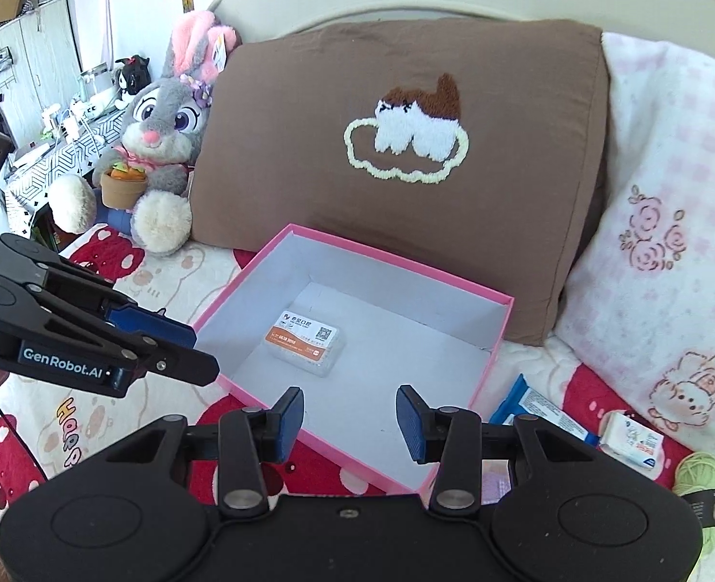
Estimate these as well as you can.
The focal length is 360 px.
the spot at <265, 237> vs the small white packet seen at <634, 439> depth delta: 23.8 cm.
farther from lens, the tufted white-and-brown cloud design seen at <400, 139> or the carrot pot seen at <124, 190>: The carrot pot.
the spot at <436, 68> camera distance: 30.9 cm.
the spot at <638, 444> distance from lens: 28.4 cm.
range the small white packet seen at <634, 439> to the tufted white-and-brown cloud design seen at <400, 139>: 42.1 cm.
